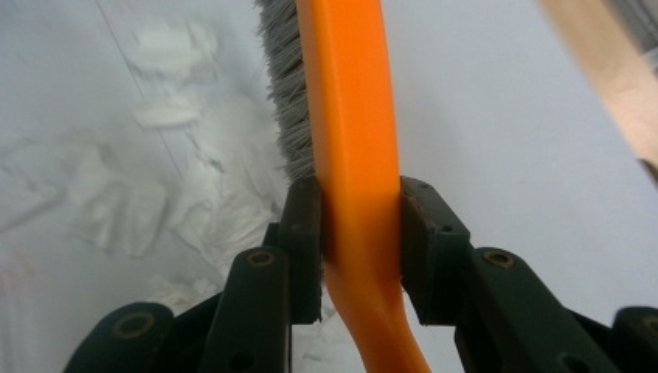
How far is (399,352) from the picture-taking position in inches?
3.60

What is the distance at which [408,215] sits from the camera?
87mm

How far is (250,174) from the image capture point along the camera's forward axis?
0.679 feet

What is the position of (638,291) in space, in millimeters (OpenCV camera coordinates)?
(218, 74, 236)

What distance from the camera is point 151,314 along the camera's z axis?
59 millimetres

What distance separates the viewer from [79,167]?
19.3cm

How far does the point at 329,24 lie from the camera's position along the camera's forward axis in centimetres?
8.5

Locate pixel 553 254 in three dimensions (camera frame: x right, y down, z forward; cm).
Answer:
(15.5, 4.7, 23.0)

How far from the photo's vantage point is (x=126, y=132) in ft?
0.663

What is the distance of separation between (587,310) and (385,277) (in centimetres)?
21.7

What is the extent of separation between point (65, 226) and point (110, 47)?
0.114 metres

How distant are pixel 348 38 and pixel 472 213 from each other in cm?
17.7

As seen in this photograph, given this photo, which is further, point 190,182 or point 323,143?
point 190,182

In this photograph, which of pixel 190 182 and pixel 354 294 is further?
pixel 190 182

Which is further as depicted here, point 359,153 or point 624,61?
point 624,61

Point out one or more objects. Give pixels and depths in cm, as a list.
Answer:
- bristles (283,86): 12.9 cm
- handle (353,117): 8.8 cm

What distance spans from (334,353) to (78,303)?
0.463 feet

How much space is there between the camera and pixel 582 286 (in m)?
0.229
